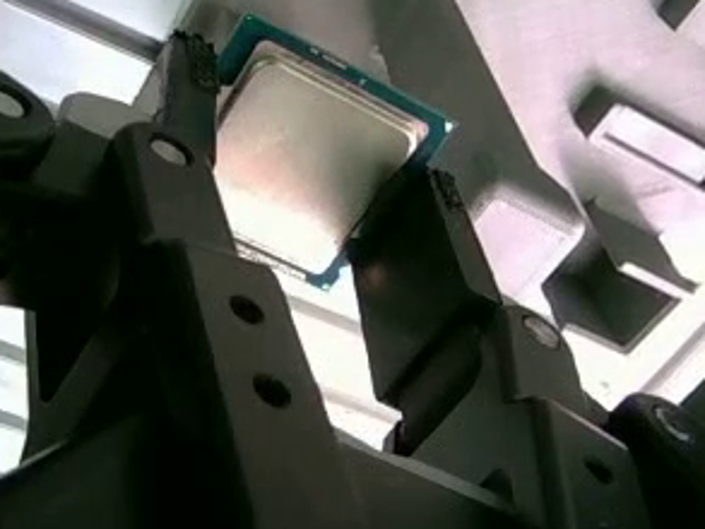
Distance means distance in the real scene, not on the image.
Prompt: What's the spatial distance between pixel (679, 321) and pixel (458, 205)?
Response: around 31.2 centimetres

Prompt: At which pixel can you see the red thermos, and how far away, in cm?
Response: no red thermos in this image

Prompt: Check if pixel (172, 18) is closer to camera than the cpu located at (318, 159). Return a boolean.
Response: false

